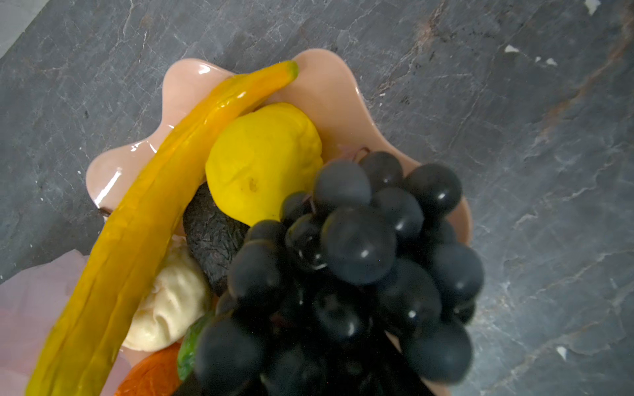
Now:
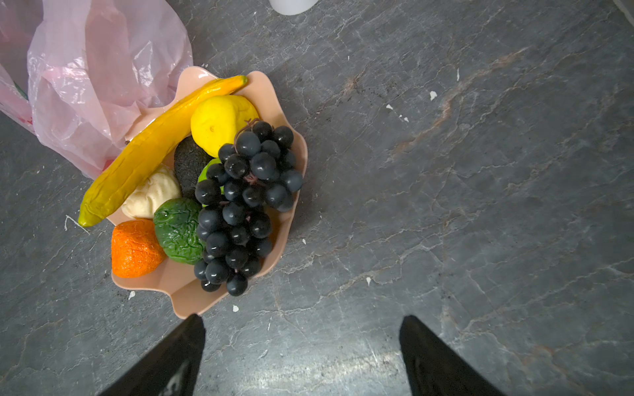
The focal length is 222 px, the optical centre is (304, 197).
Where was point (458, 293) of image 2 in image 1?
out of view
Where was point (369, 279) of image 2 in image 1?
[562, 350]
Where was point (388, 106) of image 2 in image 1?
[509, 48]
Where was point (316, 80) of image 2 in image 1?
[362, 42]
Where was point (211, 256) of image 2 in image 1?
out of view
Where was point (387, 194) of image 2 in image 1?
[553, 199]
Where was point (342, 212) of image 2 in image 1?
[478, 246]
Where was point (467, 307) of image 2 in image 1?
out of view
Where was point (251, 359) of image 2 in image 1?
out of view
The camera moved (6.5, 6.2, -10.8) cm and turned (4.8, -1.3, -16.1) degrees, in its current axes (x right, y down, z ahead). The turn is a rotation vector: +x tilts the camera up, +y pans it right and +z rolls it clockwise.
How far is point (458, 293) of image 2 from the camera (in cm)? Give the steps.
Same point in image 1: out of view, so can't triangulate
Depth by eye ≈ 21.2 cm
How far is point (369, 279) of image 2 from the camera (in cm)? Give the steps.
Same point in image 1: (562, 350)
Lens distortion: small, but non-square pixels can throw off triangulation
Depth by eye ≈ 23.5 cm
